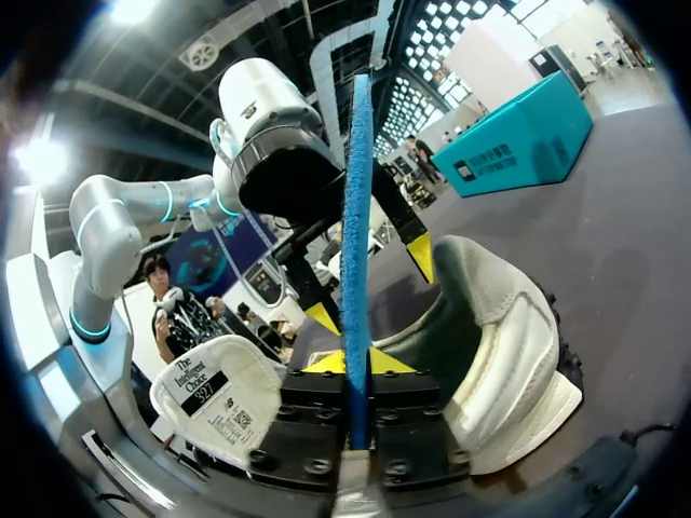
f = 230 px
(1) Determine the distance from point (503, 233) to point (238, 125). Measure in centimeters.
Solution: Straight line: 36.9 centimeters.
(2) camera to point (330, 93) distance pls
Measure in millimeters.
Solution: Looks like 5212 millimeters.
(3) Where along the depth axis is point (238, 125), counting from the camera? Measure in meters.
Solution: Its depth is about 0.179 meters.
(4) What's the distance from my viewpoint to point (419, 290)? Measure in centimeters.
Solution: Estimated at 36.1 centimeters.
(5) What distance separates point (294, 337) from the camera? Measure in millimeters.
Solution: Its depth is about 3745 millimeters.
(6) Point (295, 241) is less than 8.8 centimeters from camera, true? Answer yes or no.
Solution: no
